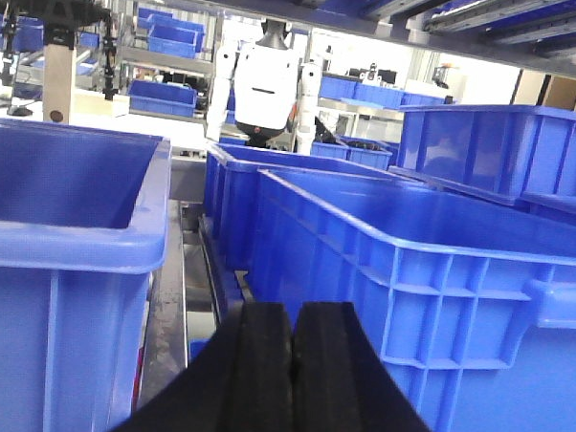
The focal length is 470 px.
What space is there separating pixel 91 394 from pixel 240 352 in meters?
0.185

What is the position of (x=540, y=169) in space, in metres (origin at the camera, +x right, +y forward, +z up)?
(0.398, 0.746, 0.074)

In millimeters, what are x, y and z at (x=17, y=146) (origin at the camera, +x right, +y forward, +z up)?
(-341, 589, 88)

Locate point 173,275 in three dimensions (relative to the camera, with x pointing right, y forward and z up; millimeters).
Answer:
(-147, 605, -77)

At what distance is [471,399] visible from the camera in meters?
0.326

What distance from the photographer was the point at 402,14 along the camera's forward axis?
959mm

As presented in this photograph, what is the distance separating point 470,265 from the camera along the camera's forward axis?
300mm

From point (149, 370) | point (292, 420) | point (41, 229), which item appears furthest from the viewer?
point (149, 370)

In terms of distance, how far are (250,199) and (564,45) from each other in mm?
777

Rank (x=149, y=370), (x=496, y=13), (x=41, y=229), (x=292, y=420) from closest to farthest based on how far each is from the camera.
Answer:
(x=292, y=420)
(x=41, y=229)
(x=149, y=370)
(x=496, y=13)

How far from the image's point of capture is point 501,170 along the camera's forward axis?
2.524ft

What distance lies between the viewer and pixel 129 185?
24.83 inches

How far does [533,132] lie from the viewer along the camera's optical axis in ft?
2.453

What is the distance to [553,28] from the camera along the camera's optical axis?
0.891m

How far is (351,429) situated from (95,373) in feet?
0.667

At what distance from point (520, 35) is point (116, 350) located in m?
1.011

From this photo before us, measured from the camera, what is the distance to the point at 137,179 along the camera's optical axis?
0.636 m

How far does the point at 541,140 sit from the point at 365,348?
2.550 feet

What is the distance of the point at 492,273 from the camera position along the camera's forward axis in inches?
11.91

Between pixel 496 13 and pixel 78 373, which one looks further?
pixel 496 13

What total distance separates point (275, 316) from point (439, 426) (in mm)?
271

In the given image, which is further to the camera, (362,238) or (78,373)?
(362,238)

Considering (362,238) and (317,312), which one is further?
(362,238)
